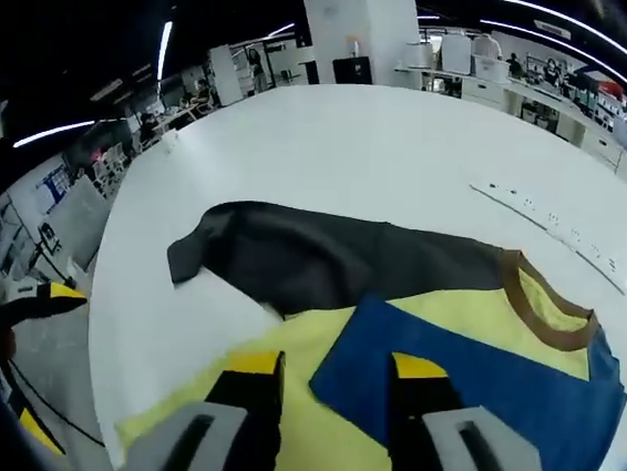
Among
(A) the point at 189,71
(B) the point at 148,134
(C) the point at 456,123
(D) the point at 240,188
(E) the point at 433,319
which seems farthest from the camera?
(A) the point at 189,71

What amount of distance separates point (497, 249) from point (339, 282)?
0.164 meters

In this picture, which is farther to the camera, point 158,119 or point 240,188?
point 158,119

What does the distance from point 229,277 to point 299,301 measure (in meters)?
0.088

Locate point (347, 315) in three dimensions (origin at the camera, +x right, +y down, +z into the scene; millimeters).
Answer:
(26, 62, 174)

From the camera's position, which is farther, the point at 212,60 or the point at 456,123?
the point at 212,60

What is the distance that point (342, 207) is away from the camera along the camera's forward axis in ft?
0.930

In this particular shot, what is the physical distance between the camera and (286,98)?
3.033ft

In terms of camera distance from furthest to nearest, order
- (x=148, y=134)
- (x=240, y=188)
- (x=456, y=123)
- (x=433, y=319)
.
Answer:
(x=148, y=134) → (x=456, y=123) → (x=240, y=188) → (x=433, y=319)

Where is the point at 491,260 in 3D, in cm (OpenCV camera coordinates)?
(16.8, 2.3, 17.4)

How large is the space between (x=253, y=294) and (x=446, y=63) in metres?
2.397

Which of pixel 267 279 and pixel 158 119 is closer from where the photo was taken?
pixel 267 279

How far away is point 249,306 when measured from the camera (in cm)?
20.6

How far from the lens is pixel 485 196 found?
0.245m

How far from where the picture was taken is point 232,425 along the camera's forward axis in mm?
50

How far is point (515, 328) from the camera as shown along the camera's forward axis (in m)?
0.124

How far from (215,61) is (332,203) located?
239.70 inches

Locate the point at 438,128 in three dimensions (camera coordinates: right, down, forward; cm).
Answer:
(26.5, -23.7, 41.6)

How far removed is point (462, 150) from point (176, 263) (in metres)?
0.486

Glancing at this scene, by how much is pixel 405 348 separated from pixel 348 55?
2.909 meters

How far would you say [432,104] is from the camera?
0.551 m

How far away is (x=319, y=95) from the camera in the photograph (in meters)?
0.818

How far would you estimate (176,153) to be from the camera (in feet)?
2.374
